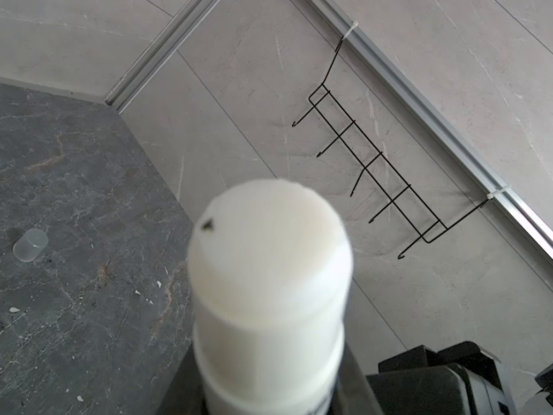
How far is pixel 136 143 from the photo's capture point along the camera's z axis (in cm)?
75.7

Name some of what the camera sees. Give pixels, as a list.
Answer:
- clear cap (29,244)

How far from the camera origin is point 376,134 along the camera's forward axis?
26.69 inches

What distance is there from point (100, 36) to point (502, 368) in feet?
2.44

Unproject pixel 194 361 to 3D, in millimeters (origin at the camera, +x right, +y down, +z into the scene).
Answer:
(-19, 32, 88)

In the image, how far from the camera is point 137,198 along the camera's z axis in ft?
2.12

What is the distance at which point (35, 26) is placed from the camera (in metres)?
0.54

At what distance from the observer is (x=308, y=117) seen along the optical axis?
0.71 m

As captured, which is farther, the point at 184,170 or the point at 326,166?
the point at 184,170

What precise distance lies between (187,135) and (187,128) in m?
0.02

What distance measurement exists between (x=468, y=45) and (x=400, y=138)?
193 millimetres

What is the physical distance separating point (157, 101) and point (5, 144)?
37.4cm

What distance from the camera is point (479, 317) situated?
666 mm

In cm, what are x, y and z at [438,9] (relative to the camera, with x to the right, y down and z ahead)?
(29.7, -34.1, 61.8)

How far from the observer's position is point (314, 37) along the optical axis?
2.257 ft

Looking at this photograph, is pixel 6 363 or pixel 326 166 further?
pixel 326 166

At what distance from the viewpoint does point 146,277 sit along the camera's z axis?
0.55 metres

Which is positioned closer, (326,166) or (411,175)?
(411,175)
